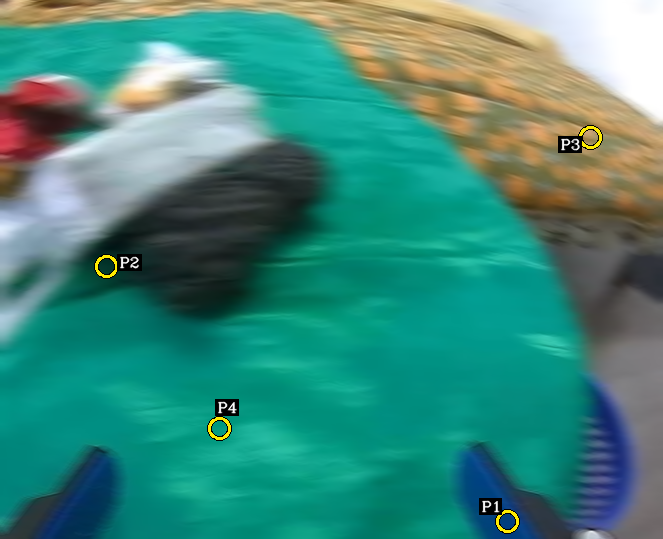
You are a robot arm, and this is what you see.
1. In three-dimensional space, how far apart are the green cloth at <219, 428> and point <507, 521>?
3.8 in.
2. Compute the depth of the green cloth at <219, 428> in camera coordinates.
5.4 in.
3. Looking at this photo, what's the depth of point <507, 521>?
3.1 in.
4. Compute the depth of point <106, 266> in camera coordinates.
7.1 in.
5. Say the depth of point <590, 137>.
28.1 in.
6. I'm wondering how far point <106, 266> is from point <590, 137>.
33.2 in.
